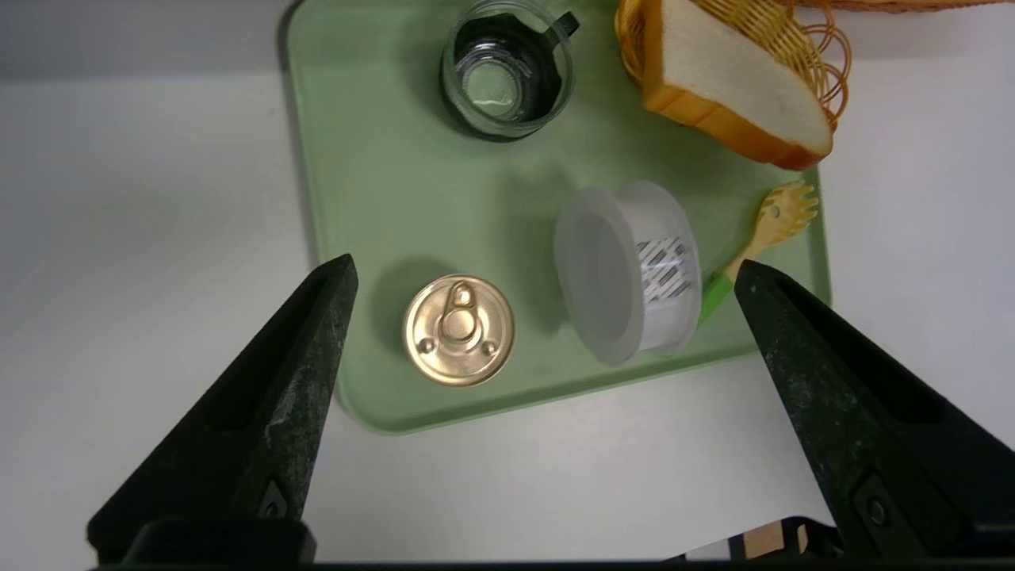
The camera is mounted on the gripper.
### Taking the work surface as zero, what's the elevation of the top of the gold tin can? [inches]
1.5 inches

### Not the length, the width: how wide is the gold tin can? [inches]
2.5 inches

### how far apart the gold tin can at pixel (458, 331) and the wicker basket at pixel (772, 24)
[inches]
12.1 inches

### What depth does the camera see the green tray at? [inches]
12.6 inches

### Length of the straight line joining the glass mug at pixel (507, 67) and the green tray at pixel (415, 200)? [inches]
4.1 inches

